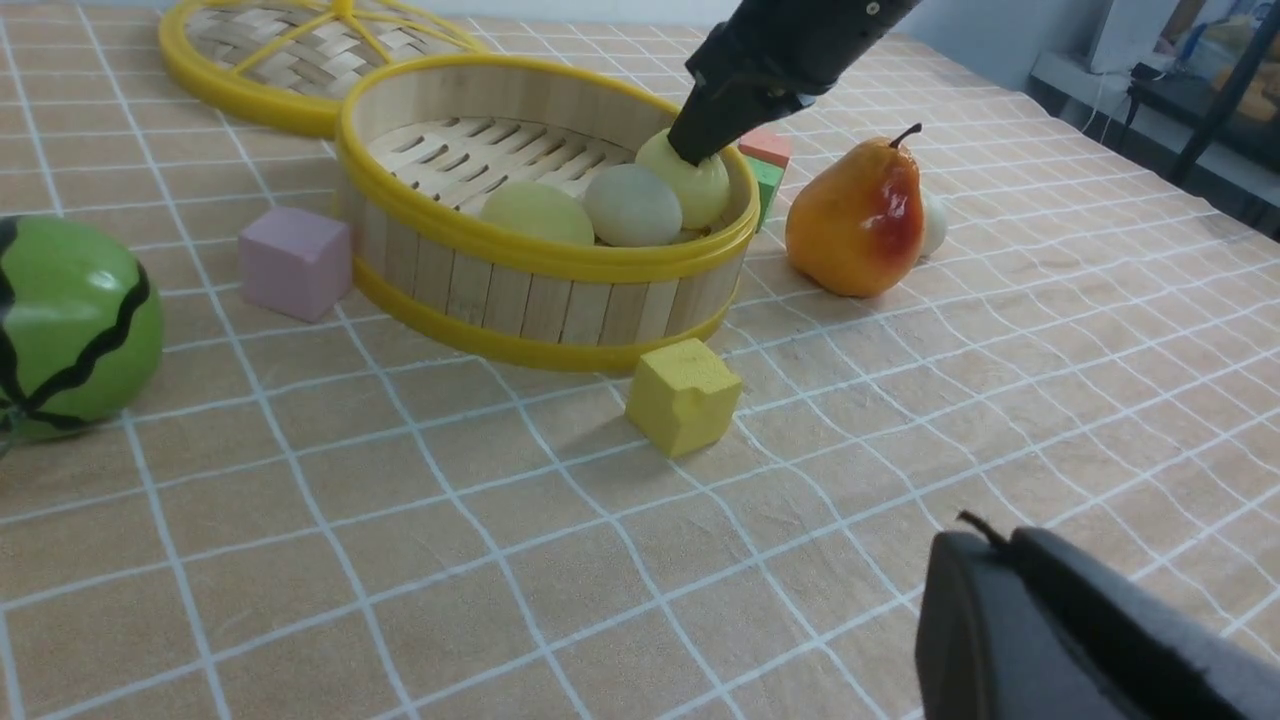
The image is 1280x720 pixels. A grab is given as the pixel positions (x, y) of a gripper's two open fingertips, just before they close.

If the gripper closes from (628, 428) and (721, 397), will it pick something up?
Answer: Yes

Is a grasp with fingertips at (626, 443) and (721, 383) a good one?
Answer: Yes

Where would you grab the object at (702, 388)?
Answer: [[626, 385], [723, 444]]

